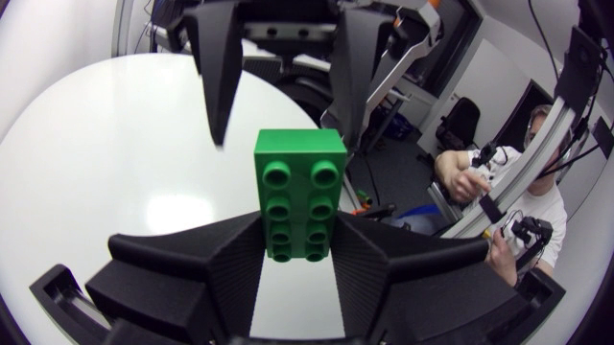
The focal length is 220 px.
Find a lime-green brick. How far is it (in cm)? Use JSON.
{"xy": [299, 154], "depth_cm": 7.5}
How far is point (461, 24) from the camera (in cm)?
238.1
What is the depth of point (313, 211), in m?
0.087
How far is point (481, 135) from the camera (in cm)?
227.2
